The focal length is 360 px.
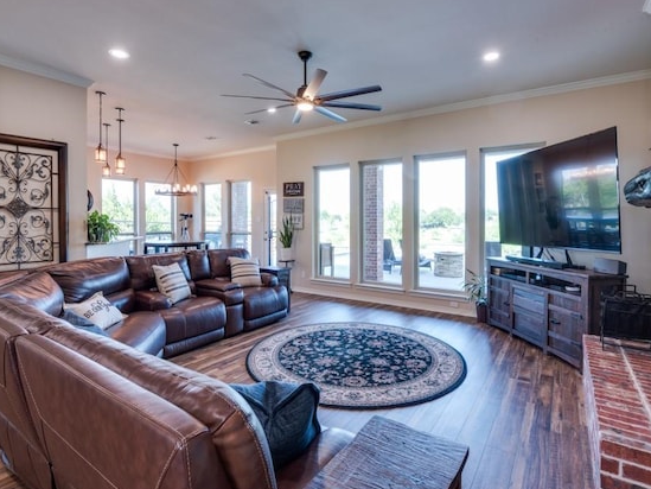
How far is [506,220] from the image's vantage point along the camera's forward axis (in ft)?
14.6

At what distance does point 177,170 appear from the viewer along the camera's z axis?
9.25 meters

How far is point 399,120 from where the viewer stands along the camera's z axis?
5.61 metres

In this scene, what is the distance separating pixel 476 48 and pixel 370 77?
118 cm

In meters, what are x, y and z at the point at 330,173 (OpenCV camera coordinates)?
(0.09, -1.31, 6.62)

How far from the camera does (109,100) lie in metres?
4.96

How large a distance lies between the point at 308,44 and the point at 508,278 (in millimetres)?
3370

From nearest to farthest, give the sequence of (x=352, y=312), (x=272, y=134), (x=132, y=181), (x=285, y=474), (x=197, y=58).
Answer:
(x=285, y=474)
(x=197, y=58)
(x=352, y=312)
(x=272, y=134)
(x=132, y=181)

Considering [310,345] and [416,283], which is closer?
[310,345]

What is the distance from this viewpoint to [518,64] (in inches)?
149

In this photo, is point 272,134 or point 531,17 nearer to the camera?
point 531,17

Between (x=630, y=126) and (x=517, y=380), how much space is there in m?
3.18

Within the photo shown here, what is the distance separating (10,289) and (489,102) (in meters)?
5.42

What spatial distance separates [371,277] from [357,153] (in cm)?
214

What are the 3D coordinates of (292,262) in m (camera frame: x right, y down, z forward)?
(-0.65, 0.36, 7.02)

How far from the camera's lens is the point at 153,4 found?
2.75m

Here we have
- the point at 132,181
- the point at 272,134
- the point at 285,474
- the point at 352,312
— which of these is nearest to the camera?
the point at 285,474

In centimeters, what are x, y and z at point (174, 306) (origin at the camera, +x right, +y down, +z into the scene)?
(-160, 66, 383)

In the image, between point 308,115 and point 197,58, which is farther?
point 308,115

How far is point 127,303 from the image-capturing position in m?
3.76

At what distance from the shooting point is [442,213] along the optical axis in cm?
540

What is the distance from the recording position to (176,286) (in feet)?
13.4

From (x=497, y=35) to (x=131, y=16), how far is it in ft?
10.3
